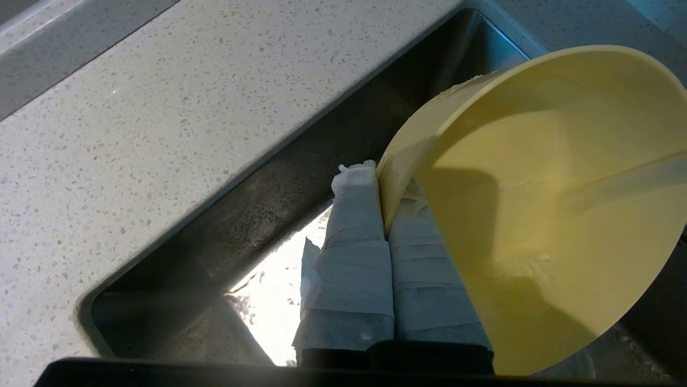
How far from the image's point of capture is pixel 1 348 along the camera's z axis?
0.761ft

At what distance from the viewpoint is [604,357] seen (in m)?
0.441

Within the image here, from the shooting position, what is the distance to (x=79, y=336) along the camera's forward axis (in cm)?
23.4

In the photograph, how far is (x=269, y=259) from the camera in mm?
463

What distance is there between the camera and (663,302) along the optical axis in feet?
1.256

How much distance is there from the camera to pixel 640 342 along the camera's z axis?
441mm

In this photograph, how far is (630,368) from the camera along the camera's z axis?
0.438 metres

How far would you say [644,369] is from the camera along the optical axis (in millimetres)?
437
